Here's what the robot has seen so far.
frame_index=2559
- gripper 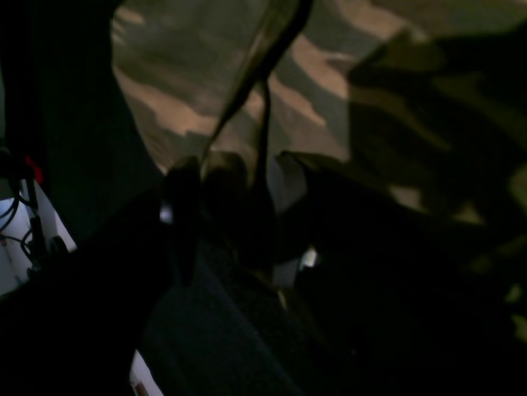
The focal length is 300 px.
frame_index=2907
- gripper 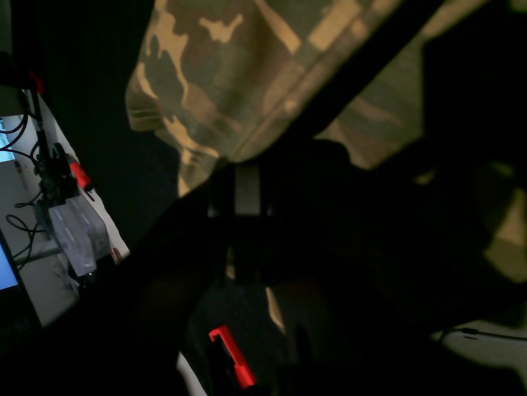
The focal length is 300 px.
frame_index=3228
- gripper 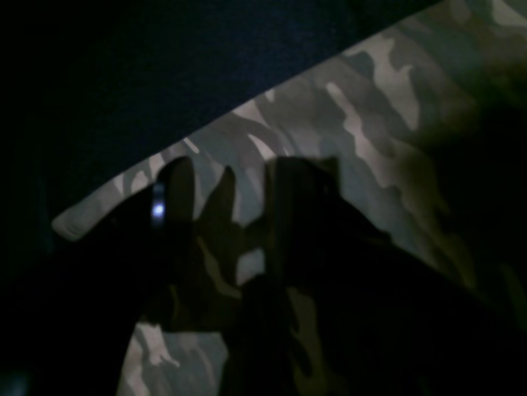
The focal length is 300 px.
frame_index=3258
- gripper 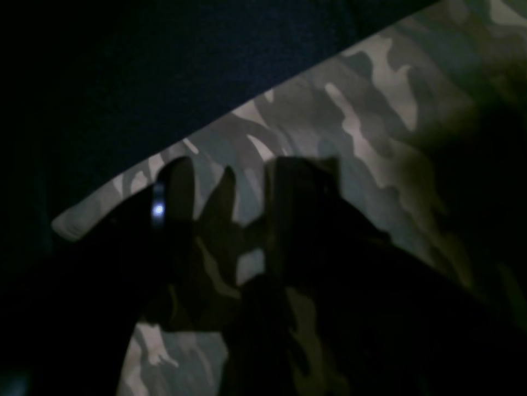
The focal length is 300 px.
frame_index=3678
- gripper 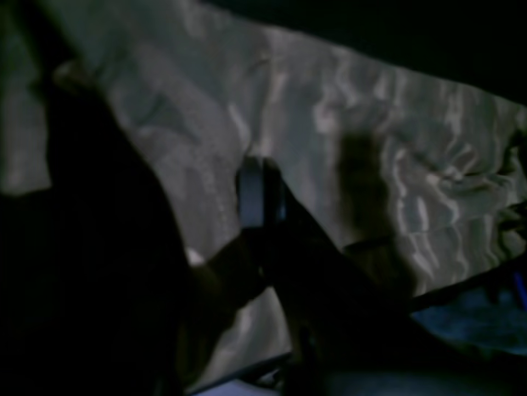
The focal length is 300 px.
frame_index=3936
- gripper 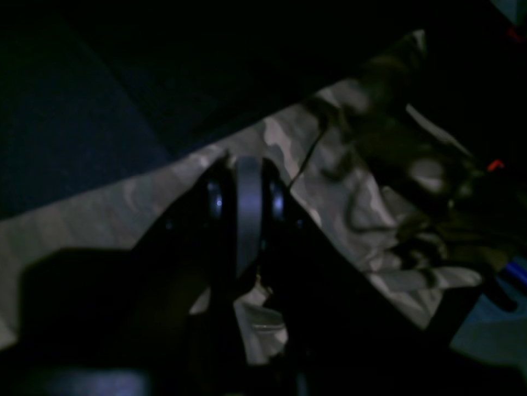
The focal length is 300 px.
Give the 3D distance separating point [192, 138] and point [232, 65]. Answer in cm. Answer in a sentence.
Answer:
The distance from point [192, 138] to point [232, 65] is 9.2 cm.
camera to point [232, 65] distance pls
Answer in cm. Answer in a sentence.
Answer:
The distance between the lens and point [232, 65] is 26.7 cm.
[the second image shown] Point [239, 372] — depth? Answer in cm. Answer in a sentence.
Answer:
The z-distance from the camera to point [239, 372] is 25.4 cm.
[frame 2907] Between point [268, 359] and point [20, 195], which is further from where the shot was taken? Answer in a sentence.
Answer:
Of point [20, 195] and point [268, 359], the one sitting further away is point [20, 195].
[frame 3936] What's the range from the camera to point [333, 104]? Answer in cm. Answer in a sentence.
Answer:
In camera coordinates, point [333, 104] has a depth of 27.0 cm.
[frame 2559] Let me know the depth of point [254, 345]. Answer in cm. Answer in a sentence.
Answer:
Point [254, 345] appears at a camera distance of 16.0 cm.
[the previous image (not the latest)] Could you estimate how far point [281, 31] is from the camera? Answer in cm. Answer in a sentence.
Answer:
The z-distance from the camera to point [281, 31] is 21.1 cm.
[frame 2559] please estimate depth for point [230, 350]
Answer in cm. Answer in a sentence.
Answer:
The camera is separated from point [230, 350] by 18.0 cm.
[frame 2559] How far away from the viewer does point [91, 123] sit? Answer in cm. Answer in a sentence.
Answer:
From the lens, point [91, 123] is about 23.4 cm away.
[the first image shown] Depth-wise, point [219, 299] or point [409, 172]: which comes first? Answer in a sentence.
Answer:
Point [219, 299] and point [409, 172] differ in depth, and the closer of them is point [409, 172].
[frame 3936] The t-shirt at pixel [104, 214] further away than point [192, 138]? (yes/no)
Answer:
No
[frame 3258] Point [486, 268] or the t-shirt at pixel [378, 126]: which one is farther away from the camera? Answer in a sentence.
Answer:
Depth comparison of point [486, 268] and the t-shirt at pixel [378, 126]: the farther is the t-shirt at pixel [378, 126].
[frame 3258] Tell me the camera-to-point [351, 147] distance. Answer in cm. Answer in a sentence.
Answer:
The estimated depth of point [351, 147] from the camera is 14.8 cm.
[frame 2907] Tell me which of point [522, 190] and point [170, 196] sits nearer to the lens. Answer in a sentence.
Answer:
Between point [170, 196] and point [522, 190], the nearer to the camera turns out to be point [522, 190].
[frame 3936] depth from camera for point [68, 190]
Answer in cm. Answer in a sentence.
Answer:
From the lens, point [68, 190] is about 17.7 cm away.
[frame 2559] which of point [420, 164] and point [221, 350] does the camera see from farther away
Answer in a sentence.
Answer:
Measured from the camera, the farther of point [420, 164] and point [221, 350] is point [221, 350].
